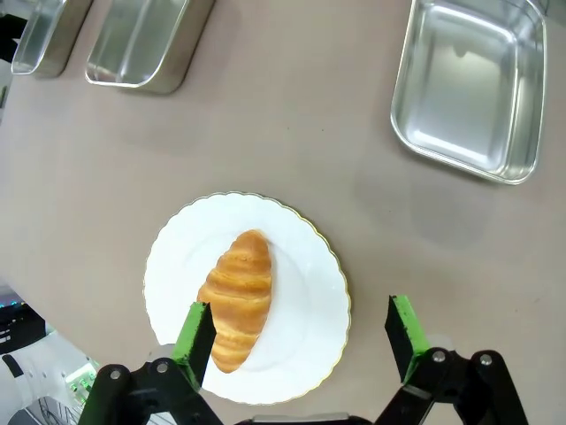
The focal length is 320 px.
the bread located at (236, 298) observed depth: 27.4 cm
the spot at (455, 277) / the spot at (189, 206) distance: 25.9 cm
the bread located at (236, 298) ↔ the plate located at (301, 282) distance: 5.9 cm
the plate located at (301, 282) depth estimate: 28.0 cm
distance the spot at (46, 281) to the spot at (378, 404): 50.2 cm
range to the spot at (156, 20): 32.2 cm
the spot at (378, 404) z-depth: 27.5 cm
the spot at (455, 277) distance from lens: 25.3 cm
